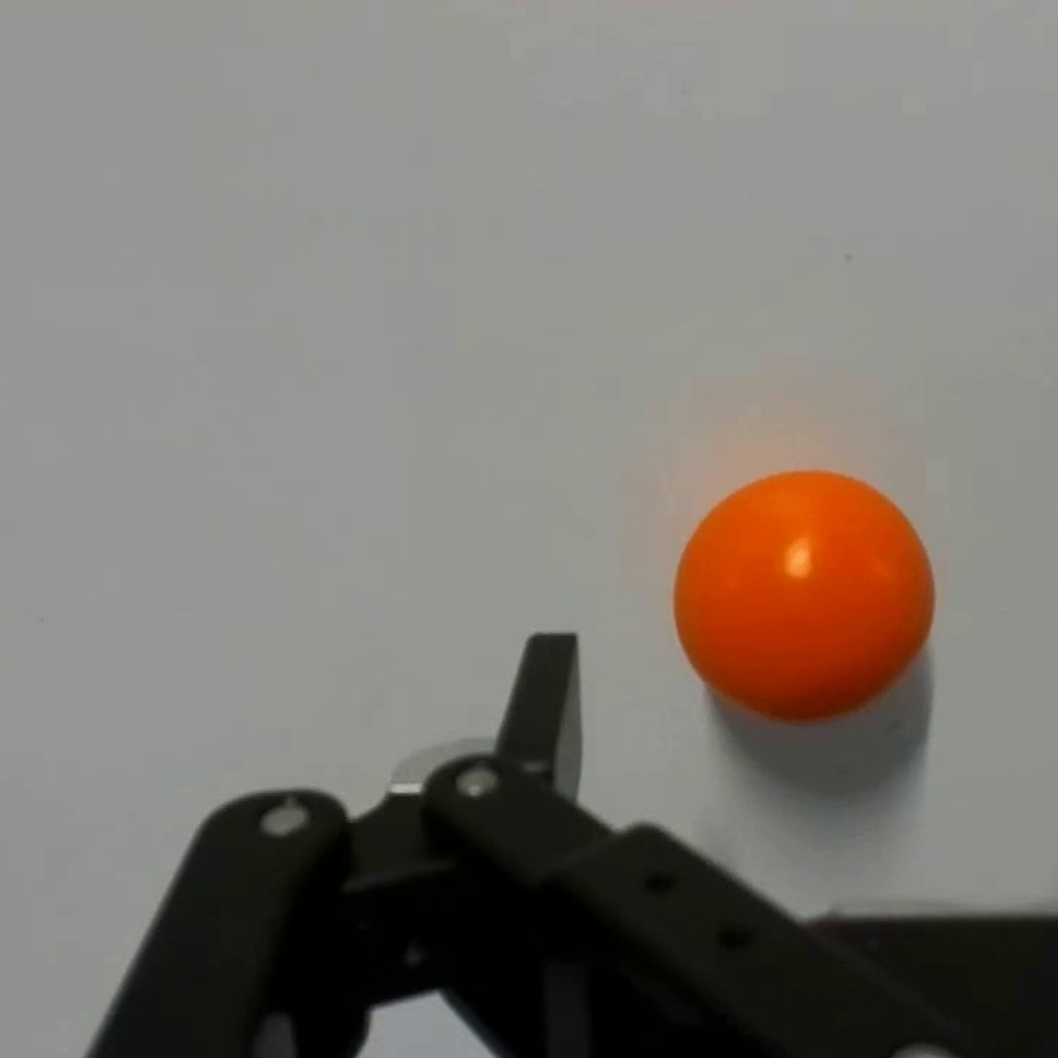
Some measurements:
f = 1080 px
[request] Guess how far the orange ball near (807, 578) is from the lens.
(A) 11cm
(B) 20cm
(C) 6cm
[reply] (B) 20cm
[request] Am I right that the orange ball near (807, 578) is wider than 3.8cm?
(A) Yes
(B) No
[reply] (A) Yes
